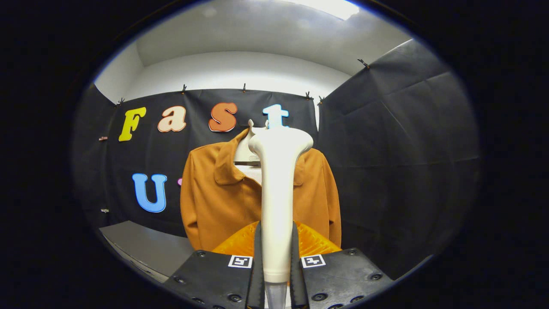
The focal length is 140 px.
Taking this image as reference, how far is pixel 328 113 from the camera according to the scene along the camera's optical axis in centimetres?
108.5

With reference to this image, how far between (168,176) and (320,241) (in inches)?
39.23

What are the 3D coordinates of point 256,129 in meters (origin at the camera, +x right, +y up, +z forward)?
(-0.062, 0.103, 0.397)

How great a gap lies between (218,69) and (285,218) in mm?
1539

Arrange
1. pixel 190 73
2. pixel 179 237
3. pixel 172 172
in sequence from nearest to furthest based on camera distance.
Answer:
pixel 179 237 → pixel 172 172 → pixel 190 73

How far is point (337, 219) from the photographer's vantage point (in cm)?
38.7

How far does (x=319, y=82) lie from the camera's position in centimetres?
141.7

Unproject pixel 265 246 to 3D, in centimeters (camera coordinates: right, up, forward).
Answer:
(-1.0, -8.4, 9.7)

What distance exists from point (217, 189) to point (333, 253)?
0.318 metres

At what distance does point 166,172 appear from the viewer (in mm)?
724

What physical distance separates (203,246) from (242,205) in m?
0.182

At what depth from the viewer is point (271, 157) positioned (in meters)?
0.142

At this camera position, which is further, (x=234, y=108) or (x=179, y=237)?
(x=234, y=108)

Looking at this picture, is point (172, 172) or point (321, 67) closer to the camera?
point (172, 172)

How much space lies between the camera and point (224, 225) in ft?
0.980

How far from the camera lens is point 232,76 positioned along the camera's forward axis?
1.050m

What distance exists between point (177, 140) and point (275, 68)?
51.61 inches

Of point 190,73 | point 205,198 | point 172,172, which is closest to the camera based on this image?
point 205,198

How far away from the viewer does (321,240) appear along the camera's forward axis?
3.50 inches

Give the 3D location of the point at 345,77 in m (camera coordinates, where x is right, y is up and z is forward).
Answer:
(1.142, 1.582, 1.737)

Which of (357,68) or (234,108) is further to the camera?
(357,68)

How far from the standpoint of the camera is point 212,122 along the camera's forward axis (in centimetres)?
89.6

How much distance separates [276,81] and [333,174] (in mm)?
1125
